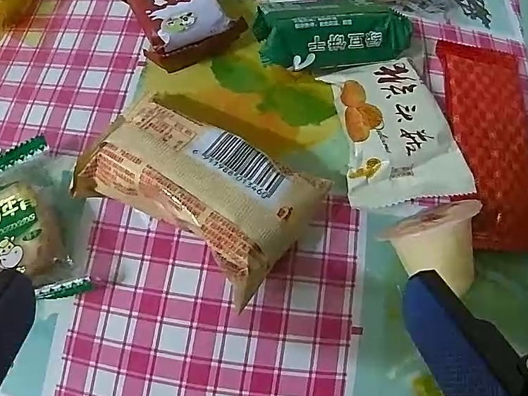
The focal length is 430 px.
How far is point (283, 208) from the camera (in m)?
0.16
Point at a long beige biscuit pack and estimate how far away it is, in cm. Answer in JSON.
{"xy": [202, 191], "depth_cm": 15.7}
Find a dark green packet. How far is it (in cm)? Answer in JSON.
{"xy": [333, 32], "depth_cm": 19.5}
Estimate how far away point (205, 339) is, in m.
0.17
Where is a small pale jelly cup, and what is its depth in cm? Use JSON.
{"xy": [438, 244], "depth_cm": 15.3}
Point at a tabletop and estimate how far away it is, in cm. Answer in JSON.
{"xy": [163, 356], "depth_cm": 16.8}
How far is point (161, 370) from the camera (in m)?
0.17
